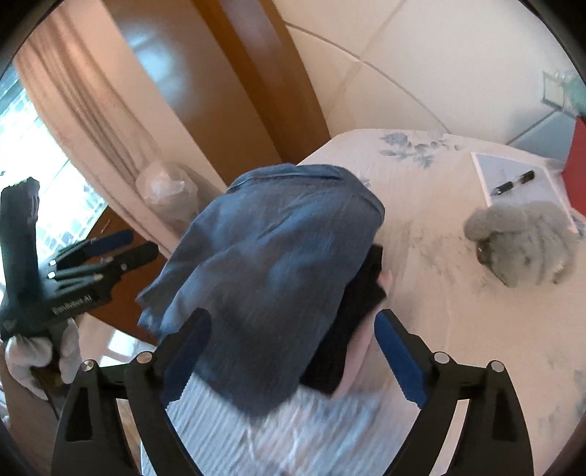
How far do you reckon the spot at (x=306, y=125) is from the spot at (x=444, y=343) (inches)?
21.1 inches
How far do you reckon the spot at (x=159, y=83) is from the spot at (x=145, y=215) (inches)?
26.7 inches
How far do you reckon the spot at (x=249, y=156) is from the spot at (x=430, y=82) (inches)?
19.3 inches
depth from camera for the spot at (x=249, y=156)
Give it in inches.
21.9 inches
